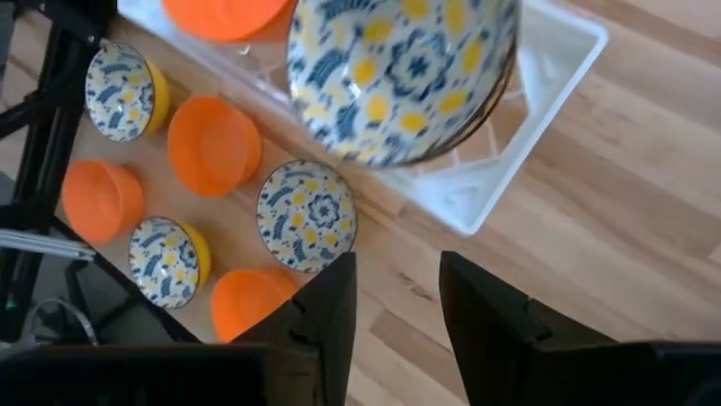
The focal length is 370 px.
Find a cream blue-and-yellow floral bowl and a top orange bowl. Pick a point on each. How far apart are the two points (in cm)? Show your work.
Cream blue-and-yellow floral bowl: at (126, 84), depth ≈ 49.4 cm
Top orange bowl: at (214, 137), depth ≈ 47.2 cm
Difference across the image ≈ 15.2 cm
Depth difference = 49.4 - 47.2 = 2.2 cm
Straight-line distance = √(difference across the image² + depth difference²) = √(15.2² + 2.2²) = 15.4 cm
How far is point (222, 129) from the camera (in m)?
0.47
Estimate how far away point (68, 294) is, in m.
1.84
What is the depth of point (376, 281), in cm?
42.6
